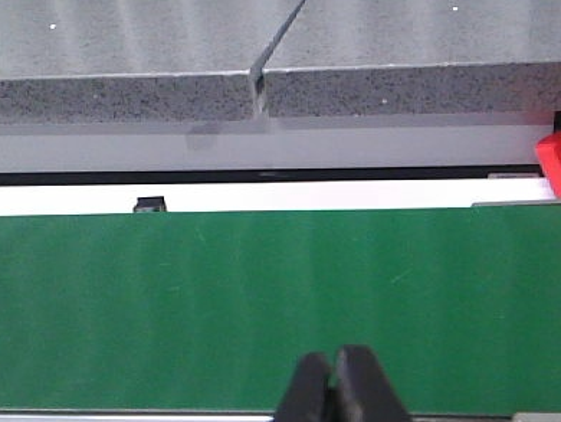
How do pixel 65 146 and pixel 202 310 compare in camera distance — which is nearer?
pixel 202 310

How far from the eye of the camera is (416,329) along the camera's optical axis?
0.943 ft

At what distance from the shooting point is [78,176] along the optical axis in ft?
2.01

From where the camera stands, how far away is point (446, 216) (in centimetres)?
36.1

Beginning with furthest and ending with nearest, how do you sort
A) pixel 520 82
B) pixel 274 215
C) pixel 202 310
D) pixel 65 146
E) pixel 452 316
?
pixel 65 146
pixel 520 82
pixel 274 215
pixel 202 310
pixel 452 316

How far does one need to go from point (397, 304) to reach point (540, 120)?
0.916 ft

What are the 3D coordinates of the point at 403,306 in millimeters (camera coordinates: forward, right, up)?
(301, 53, -41)

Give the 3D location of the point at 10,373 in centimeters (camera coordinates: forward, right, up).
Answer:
(29.1, -10.7, -6.5)

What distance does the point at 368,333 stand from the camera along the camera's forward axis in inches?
11.33

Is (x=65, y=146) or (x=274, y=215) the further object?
(x=65, y=146)

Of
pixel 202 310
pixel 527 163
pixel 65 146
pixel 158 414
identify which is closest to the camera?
pixel 158 414

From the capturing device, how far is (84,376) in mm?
284

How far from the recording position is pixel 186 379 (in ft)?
0.91

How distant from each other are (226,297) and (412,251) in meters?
0.09

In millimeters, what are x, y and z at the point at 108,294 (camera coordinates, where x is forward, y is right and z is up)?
(331, -78, -38)

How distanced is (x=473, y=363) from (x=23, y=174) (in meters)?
0.47

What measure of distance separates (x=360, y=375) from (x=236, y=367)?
7.22 inches

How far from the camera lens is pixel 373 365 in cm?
10.3

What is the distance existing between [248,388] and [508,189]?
1.073 ft

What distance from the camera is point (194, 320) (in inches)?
12.12

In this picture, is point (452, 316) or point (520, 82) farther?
point (520, 82)

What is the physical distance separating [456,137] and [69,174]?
1.061 ft

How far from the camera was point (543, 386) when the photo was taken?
0.826 ft
